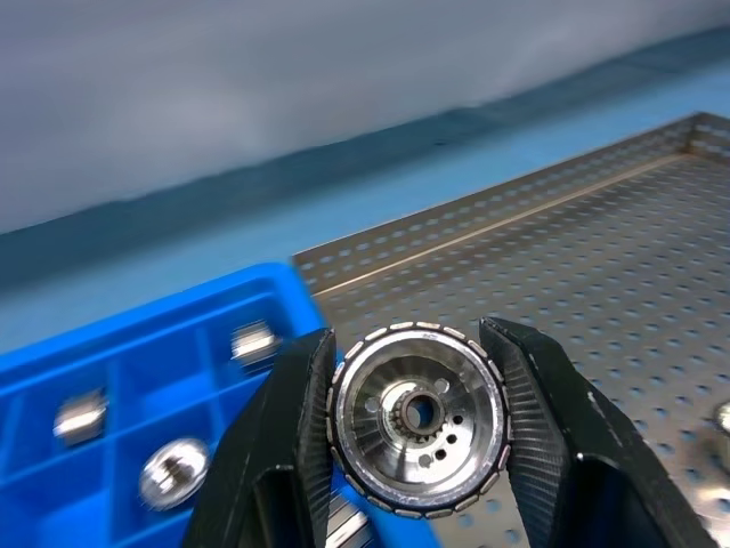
Please tell me the depth of the point at column 280, row 292 as seen from the camera. Answer in m. No need to be exact.
0.27 metres
depth check: the point at column 382, row 111 vs the small shiny silver roller at column 418, row 419, which is farther
the point at column 382, row 111
How far from the camera would you say the point at column 503, row 344 is? Answer in m. No need to be exact.
0.09 metres
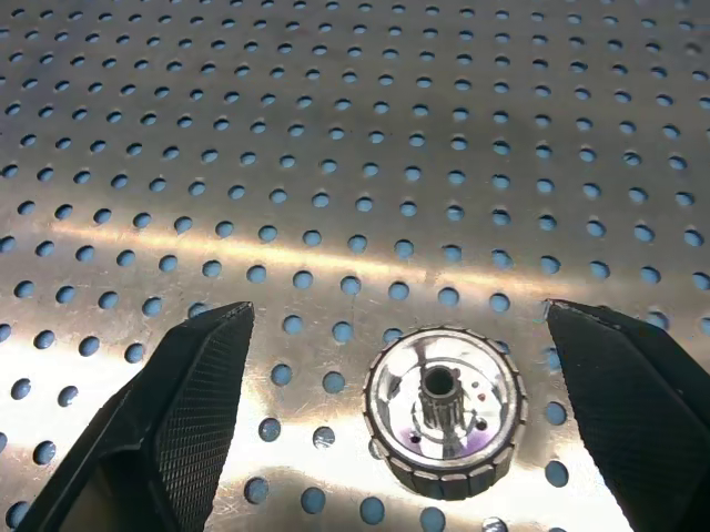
Please tell me the depth of the point at column 190, row 357 as seen from the camera. Answer in m. No need to be exact.
0.07 metres
depth check: the roller at column 446, row 412 vs the steel tray at column 356, row 133, which is farther
the steel tray
How far from the camera would you say the point at column 595, row 246 is? Answer in m. No need to be exact.
0.18 metres
